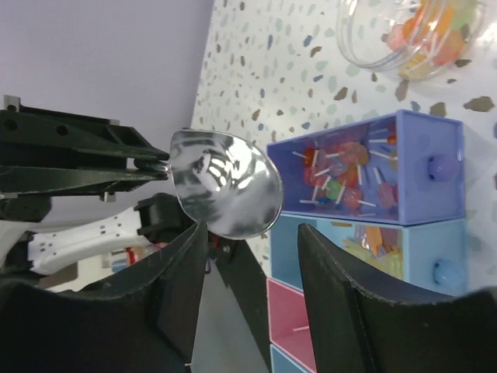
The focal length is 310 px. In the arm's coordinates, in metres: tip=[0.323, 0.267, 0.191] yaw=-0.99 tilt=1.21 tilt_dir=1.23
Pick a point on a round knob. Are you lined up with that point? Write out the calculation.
Round knob: at (443, 166)
Where the gripper would land if lowered vertically: (267, 226)
Error right in the image: about 0.020 m
Error up in the image: about 0.032 m
Image right, in the arm's axes = (cos(yaw), sin(yaw)) = (cos(-0.99), sin(-0.99)) = (0.549, -0.836)
Image up, in the arm's axes = (-sin(yaw), cos(yaw)) = (0.836, 0.549)
Move = error right * image right + error up * image up = 0.020 * (0.549, -0.836) + 0.032 * (0.836, 0.549) = (0.038, 0.001) m
Target = tip + move = (0.323, 0.267) + (0.038, 0.001) = (0.361, 0.268) m
Length of the move = sqrt(0.038^2 + 0.001^2) = 0.038 m
Lined up (within 0.02 m)? 0.038 >= 0.02, so no
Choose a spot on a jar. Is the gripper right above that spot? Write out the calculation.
Jar: at (413, 38)
Where the gripper would land if lowered vertically: (267, 226)
Error right in the image: about -0.005 m (measured in the arm's xy plane; from this camera angle, the point appears right of the landing spot)
Error up in the image: about 0.130 m
Image right, in the arm's axes = (cos(yaw), sin(yaw)) = (cos(-0.99), sin(-0.99)) = (0.549, -0.836)
Image up, in the arm's axes = (-sin(yaw), cos(yaw)) = (0.836, 0.549)
Move = error right * image right + error up * image up = -0.005 * (0.549, -0.836) + 0.130 * (0.836, 0.549) = (0.106, 0.076) m
Target = tip + move = (0.323, 0.267) + (0.106, 0.076) = (0.429, 0.343) m
Length of the move = sqrt(0.106^2 + 0.076^2) = 0.130 m
Lined up (within 0.02 m)? 0.130 >= 0.02, so no
